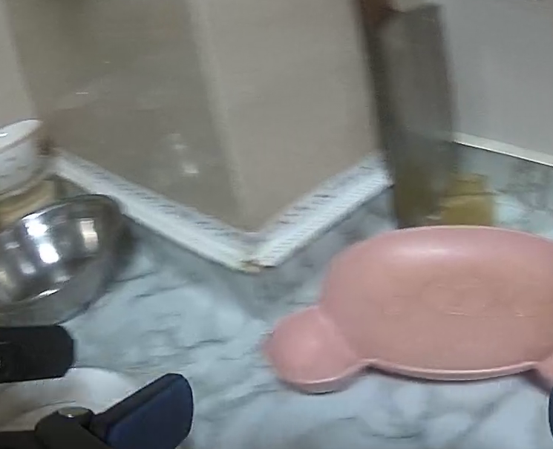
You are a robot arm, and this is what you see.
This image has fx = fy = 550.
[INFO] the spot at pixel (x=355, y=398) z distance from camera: 13.4 inches
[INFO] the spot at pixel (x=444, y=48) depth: 17.7 inches
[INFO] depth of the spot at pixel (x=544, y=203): 17.9 inches
